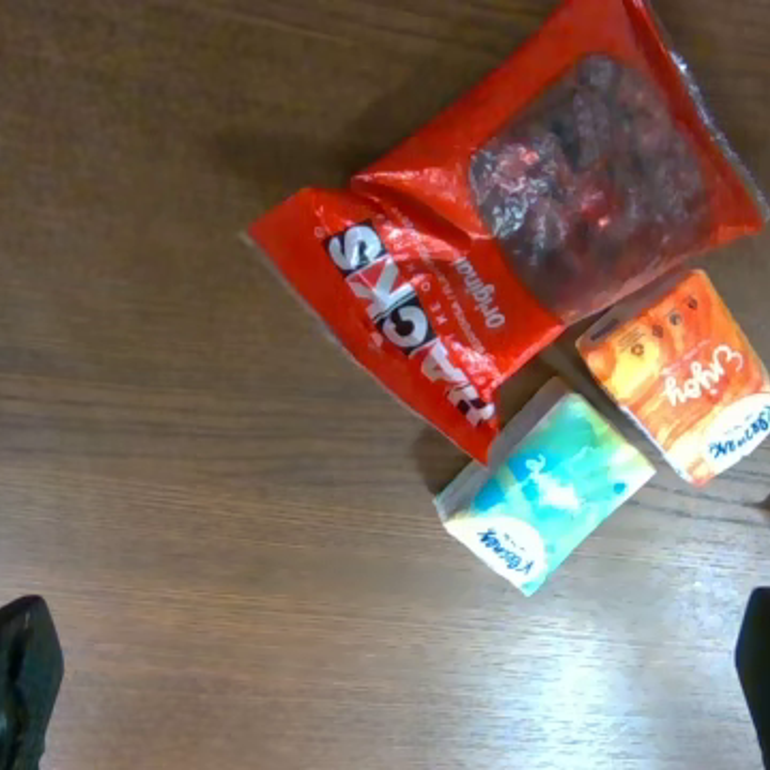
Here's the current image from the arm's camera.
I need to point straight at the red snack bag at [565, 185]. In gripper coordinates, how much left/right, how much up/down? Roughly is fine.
5 centimetres right, 3 centimetres up
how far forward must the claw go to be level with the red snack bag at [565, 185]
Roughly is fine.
17 centimetres
